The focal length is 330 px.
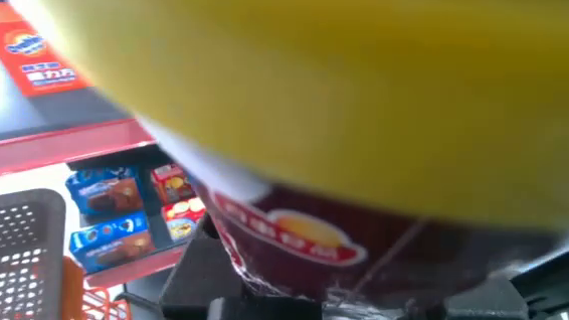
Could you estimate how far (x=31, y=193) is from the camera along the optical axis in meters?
0.38

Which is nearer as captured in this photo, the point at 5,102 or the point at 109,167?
the point at 5,102

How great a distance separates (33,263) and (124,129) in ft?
0.60

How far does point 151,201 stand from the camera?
701 mm

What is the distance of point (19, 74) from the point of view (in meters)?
0.39

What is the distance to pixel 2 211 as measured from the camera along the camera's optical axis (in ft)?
1.23

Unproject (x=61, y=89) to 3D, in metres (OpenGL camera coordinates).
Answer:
(-0.282, 0.090, -0.423)

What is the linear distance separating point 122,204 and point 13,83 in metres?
0.33

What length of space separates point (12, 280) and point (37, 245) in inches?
1.64

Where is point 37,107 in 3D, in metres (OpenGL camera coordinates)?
(-0.295, 0.063, -0.399)

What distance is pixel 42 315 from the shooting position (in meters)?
0.34

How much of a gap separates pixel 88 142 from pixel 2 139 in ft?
0.26

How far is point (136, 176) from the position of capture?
0.67 m

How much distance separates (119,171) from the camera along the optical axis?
66.2 cm

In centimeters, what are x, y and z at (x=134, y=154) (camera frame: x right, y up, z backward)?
(-31.2, 1.1, -69.4)

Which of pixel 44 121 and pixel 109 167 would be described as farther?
pixel 109 167

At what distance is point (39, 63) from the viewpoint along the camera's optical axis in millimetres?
390

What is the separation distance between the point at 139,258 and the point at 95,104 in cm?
35.8

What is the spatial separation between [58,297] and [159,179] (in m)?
0.34

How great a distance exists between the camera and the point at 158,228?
64.6 cm
